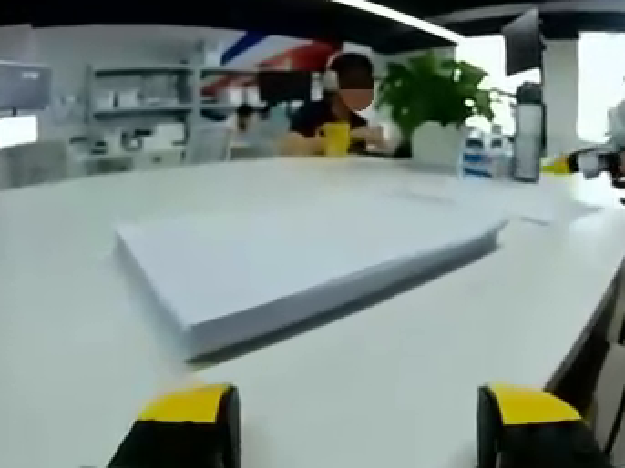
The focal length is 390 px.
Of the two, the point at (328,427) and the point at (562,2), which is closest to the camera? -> point at (328,427)
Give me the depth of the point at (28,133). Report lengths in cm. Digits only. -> 230.5
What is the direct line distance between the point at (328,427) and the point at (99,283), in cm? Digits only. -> 21.4
